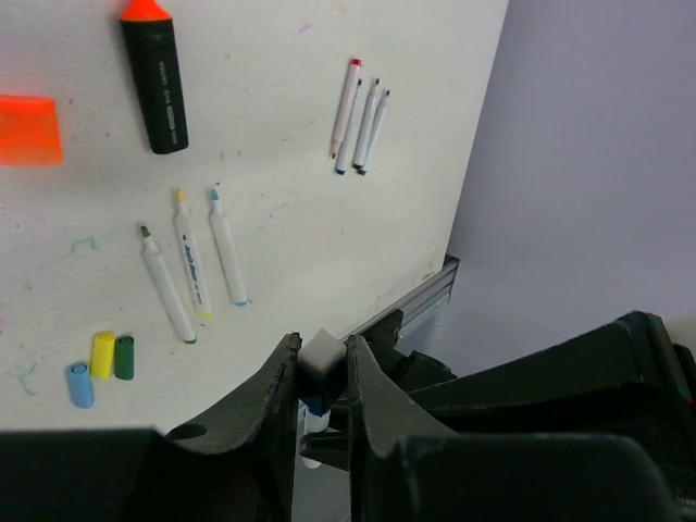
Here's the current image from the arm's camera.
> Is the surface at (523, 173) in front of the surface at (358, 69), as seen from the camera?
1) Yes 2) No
2
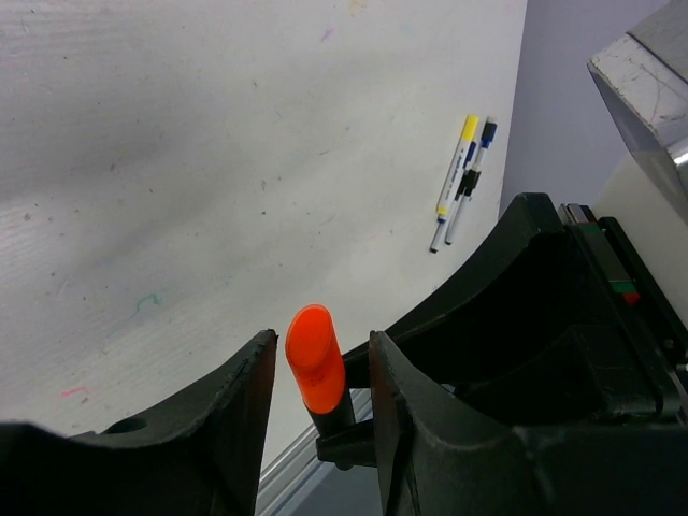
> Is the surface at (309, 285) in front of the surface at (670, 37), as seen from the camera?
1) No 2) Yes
1
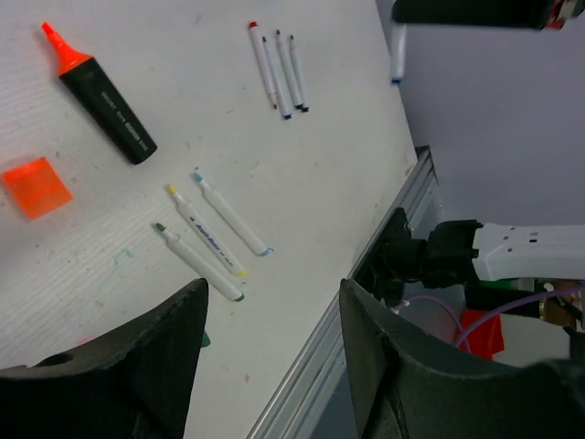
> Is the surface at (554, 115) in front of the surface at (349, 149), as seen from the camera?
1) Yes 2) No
2
